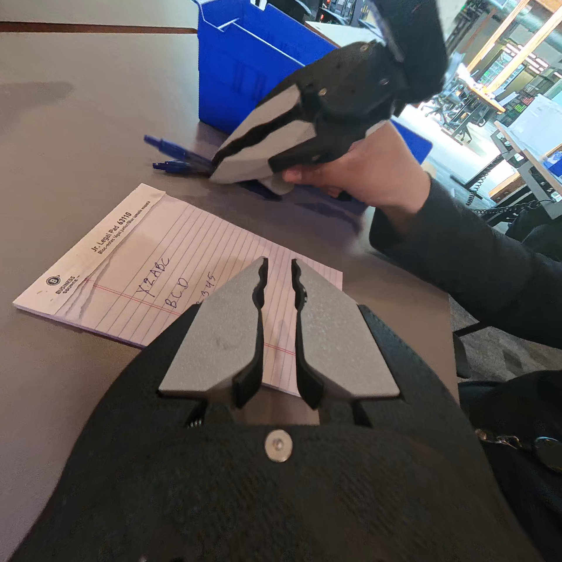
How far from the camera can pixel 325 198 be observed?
1.038 ft

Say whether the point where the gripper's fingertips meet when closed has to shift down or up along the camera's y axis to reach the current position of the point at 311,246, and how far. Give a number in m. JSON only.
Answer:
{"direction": "up", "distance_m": 0.022}

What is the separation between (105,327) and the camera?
0.140m

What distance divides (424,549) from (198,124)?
1.219 ft

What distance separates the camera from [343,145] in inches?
6.70

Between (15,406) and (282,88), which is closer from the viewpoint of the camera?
(15,406)

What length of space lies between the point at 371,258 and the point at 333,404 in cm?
24.7

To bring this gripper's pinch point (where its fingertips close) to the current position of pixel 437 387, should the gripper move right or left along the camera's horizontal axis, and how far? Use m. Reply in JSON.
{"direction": "right", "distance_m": 0.044}

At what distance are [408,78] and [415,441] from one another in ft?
0.682

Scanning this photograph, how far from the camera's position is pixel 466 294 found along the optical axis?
298 millimetres

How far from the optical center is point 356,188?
23.3 cm

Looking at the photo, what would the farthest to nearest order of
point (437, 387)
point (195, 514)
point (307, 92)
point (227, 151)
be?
point (227, 151)
point (307, 92)
point (437, 387)
point (195, 514)

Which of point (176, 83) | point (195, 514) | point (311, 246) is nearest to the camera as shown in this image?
point (195, 514)

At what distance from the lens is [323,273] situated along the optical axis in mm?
237

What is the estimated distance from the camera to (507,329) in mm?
317

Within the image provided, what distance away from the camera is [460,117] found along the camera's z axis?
4.776 m

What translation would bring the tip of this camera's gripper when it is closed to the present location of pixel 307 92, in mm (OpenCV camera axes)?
(21, -134, 33)

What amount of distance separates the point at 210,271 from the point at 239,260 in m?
0.028

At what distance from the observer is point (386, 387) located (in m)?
0.065

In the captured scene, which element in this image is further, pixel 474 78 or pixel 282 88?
pixel 474 78

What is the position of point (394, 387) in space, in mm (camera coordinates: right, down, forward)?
(31, 29, 65)

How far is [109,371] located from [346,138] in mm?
210

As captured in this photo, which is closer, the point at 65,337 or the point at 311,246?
the point at 65,337

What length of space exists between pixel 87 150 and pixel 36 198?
6.8cm

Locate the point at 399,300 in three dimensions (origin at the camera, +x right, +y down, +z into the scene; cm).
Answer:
(13.1, 2.1, 26.0)

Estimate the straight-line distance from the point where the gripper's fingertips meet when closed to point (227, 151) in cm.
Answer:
12.3

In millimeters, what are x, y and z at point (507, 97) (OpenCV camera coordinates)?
(4103, -3329, 4267)
